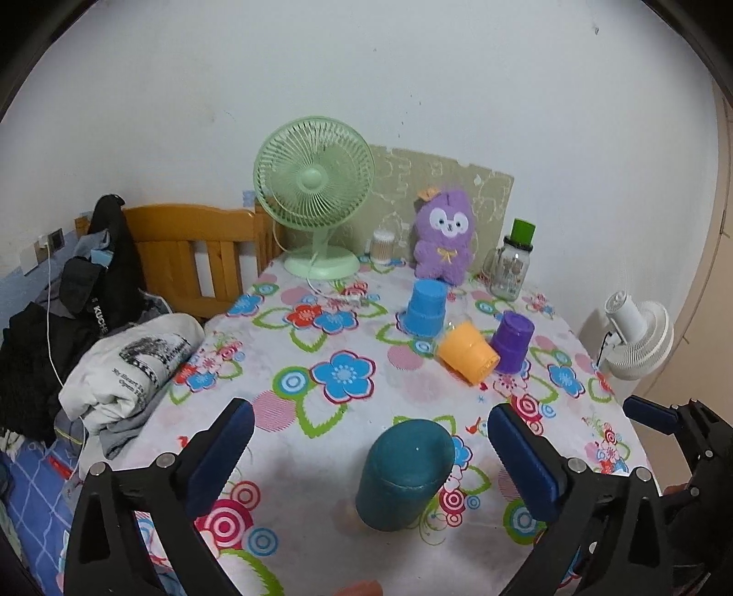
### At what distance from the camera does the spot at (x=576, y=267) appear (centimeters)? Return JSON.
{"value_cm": 68.3}

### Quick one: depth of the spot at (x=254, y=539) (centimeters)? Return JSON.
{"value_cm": 17.3}

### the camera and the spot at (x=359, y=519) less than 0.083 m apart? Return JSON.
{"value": false}

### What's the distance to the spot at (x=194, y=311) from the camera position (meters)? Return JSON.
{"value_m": 0.800}

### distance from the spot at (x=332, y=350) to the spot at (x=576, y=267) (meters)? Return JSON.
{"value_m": 0.771}

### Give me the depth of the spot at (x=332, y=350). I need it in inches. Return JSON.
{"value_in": 15.8}

